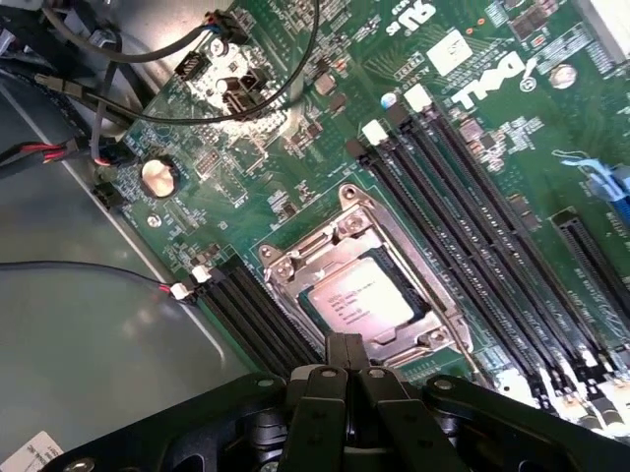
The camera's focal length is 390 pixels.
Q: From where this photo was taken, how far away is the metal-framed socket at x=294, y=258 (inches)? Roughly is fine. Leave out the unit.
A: 8
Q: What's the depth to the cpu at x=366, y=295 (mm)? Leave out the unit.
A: 191
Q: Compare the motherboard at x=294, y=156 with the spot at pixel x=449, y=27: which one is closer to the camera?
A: spot at pixel x=449, y=27
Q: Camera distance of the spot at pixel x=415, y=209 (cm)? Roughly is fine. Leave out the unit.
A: 17
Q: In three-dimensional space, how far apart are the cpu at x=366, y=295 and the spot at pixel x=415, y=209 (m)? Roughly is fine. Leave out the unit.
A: 0.05
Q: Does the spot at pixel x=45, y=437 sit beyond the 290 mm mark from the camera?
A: No
